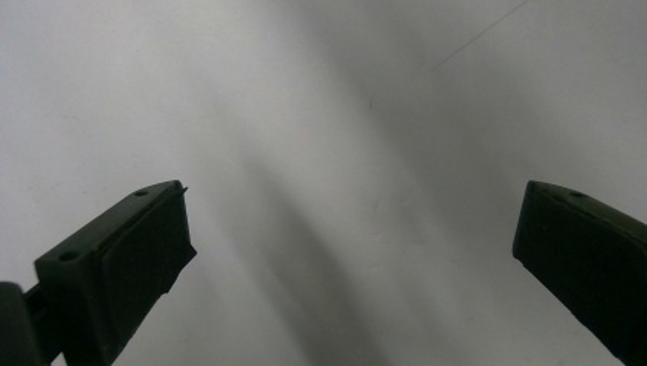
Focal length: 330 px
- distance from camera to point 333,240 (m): 0.132
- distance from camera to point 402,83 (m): 0.132
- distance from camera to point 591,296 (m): 0.070
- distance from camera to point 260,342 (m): 0.132
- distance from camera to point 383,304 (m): 0.132
